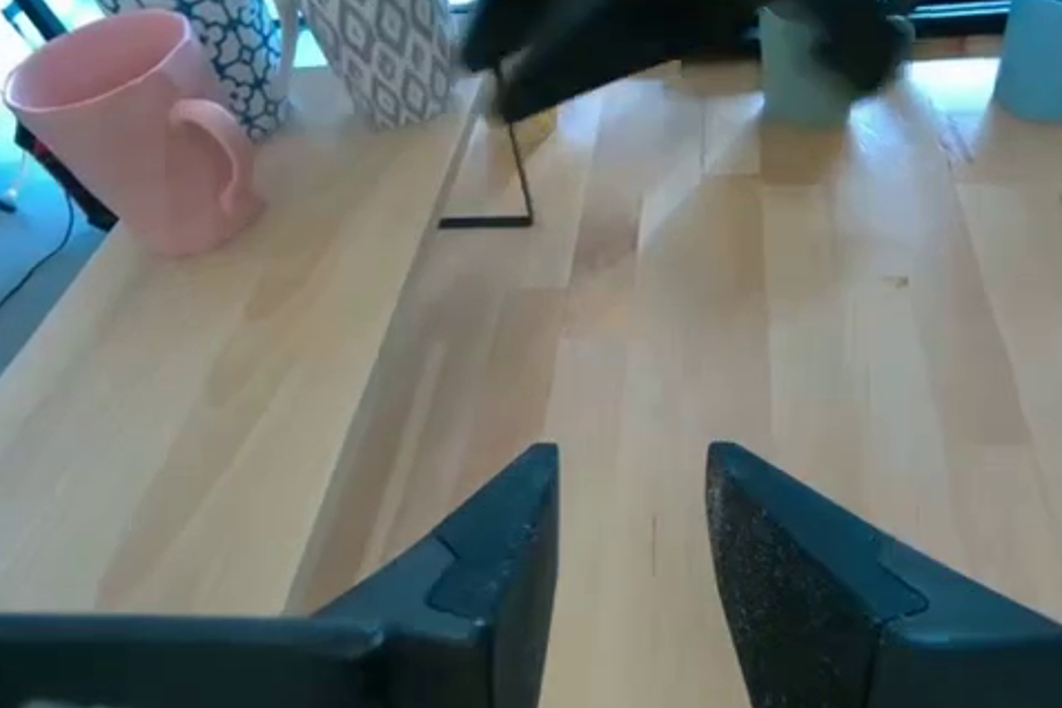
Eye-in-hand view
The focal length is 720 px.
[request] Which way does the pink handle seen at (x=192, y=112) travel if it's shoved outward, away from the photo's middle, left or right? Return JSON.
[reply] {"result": "left"}
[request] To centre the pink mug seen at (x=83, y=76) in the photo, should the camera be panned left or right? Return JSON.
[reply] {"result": "left"}
